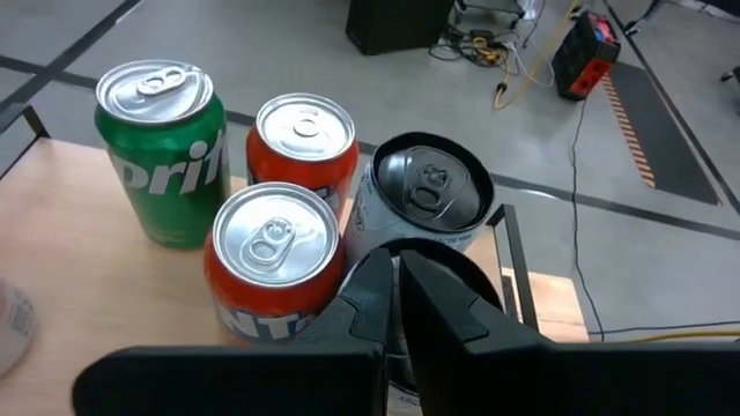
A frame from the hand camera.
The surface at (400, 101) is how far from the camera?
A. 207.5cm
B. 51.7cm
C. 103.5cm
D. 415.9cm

A

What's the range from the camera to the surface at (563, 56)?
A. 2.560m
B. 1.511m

A

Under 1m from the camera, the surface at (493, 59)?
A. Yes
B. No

B

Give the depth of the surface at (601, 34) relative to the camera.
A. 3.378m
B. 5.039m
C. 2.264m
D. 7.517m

C

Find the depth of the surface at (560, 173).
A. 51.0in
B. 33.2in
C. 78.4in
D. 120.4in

C

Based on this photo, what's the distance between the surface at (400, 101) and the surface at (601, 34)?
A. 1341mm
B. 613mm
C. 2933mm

A

